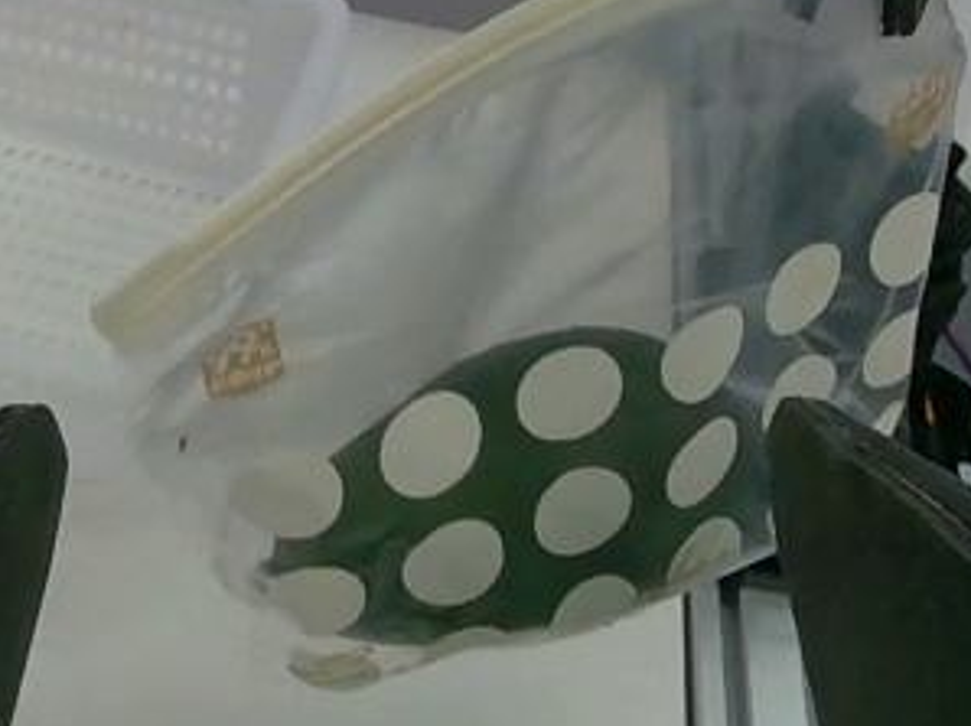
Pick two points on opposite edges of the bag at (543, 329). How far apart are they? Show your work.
Actual span ≈ 13.6 cm
Edge pixels: (193, 504), (945, 129)
Span in the image = √((945 − 193)² + (504 − 129)²) = 840 px
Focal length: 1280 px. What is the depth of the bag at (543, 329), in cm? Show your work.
Distance from the camera = focal length × actual span ÷ span in the image = 1280 × 13.6 ÷ 840 = 20.7 cm
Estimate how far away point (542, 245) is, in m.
0.183
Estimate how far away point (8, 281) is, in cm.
55.5
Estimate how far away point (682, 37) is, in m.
0.175
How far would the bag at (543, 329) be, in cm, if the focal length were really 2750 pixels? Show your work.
Distance from the camera = focal length × actual span ÷ span in the image = 2750 × 13.6 ÷ 840 = 44.5 cm
